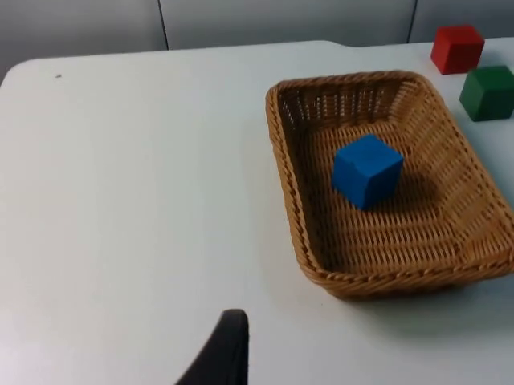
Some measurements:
**Question:** Would the red cube at pixel x=458, y=47 appear on the right or left if this photo were shown unmirrored?
**Answer:** right

**Question:** From the camera's view, which side of the green cube at pixel x=487, y=90 faces away from the blue cube at pixel x=366, y=164, right or left, so a sideways reach there won't hit the blue cube at pixel x=366, y=164?
**Answer:** right

**Question:** Starting from the middle of the photo, should the arm slide right or left to avoid the green cube at pixel x=487, y=90?
**Answer:** left

**Question:** The red cube at pixel x=458, y=47 is not as close as the blue cube at pixel x=366, y=164 to which side edge of the photo, left or right?
**Answer:** left

**Question:** If you counted objects on each side of the photo's vertical midline, which side's count, right or left, would leave out the basket at pixel x=442, y=234?
**Answer:** left

**Question:** If the basket at pixel x=442, y=234 were dragged vertically to the bottom of the photo, would the bottom-right quarter contain it?
**Answer:** yes

